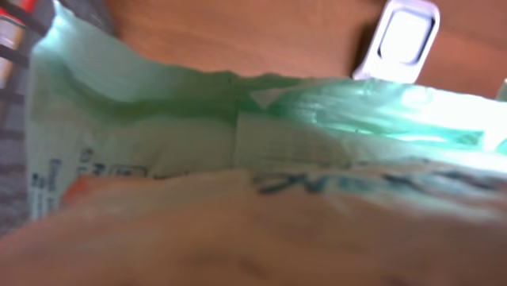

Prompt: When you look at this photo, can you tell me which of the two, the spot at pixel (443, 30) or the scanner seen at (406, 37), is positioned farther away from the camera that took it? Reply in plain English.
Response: Of the spot at pixel (443, 30) and the scanner seen at (406, 37), the camera is farther from the spot at pixel (443, 30).

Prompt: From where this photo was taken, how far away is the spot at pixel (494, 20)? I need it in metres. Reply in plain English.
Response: From where the picture was taken, the spot at pixel (494, 20) is about 0.477 m away.

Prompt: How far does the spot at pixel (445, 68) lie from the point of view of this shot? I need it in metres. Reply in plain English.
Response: The spot at pixel (445, 68) has a depth from the camera of 0.482 m.

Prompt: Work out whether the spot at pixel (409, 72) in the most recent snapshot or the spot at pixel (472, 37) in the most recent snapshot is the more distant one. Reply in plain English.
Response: Looking at the spot at pixel (409, 72) in the most recent snapshot and the spot at pixel (472, 37) in the most recent snapshot, the one further back is the spot at pixel (472, 37) in the most recent snapshot.

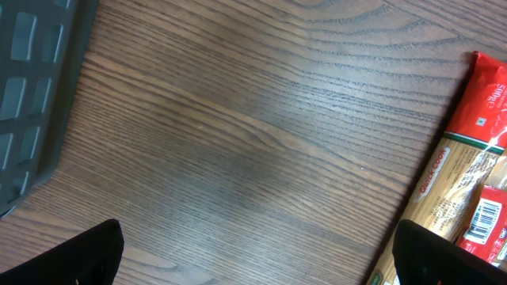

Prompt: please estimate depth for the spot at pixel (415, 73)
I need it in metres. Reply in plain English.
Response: Measured from the camera, the spot at pixel (415, 73) is 0.209 m away.

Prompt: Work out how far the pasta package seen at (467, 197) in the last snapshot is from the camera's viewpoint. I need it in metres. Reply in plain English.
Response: Judging by eye, the pasta package seen at (467, 197) in the last snapshot is 0.195 m from the camera.

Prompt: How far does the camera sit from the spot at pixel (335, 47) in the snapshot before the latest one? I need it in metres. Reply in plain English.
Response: The camera's distance to the spot at pixel (335, 47) in the snapshot before the latest one comes out to 0.466 m.

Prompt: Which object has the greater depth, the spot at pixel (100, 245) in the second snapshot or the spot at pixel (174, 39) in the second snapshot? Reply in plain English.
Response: Depth comparison of the spot at pixel (100, 245) in the second snapshot and the spot at pixel (174, 39) in the second snapshot: the farther is the spot at pixel (174, 39) in the second snapshot.

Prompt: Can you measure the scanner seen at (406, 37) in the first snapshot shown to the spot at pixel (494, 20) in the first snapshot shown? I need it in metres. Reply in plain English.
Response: The real-world distance between the scanner seen at (406, 37) in the first snapshot shown and the spot at pixel (494, 20) in the first snapshot shown is approximately 0.235 m.

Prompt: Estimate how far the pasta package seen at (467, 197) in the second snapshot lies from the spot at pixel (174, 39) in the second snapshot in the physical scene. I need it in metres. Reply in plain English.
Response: Between the spot at pixel (174, 39) in the second snapshot and the pasta package seen at (467, 197) in the second snapshot, the distance is 0.264 m.

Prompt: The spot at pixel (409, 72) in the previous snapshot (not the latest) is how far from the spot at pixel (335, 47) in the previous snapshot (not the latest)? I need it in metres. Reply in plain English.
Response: The distance separating the spot at pixel (335, 47) in the previous snapshot (not the latest) and the spot at pixel (409, 72) in the previous snapshot (not the latest) is roughly 0.129 m.

